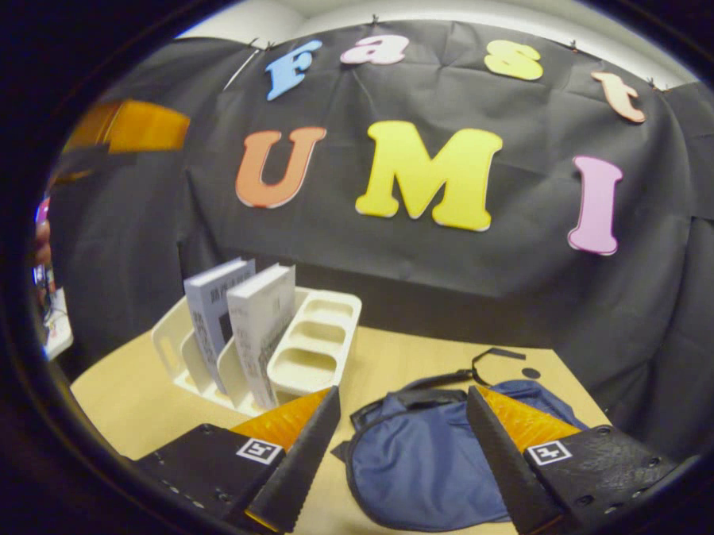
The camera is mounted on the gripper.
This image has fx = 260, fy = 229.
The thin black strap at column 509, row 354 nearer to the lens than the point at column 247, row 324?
No.
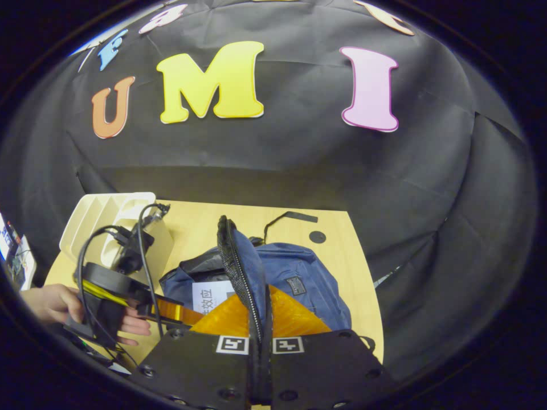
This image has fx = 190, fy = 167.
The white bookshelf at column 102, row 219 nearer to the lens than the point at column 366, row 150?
Yes.
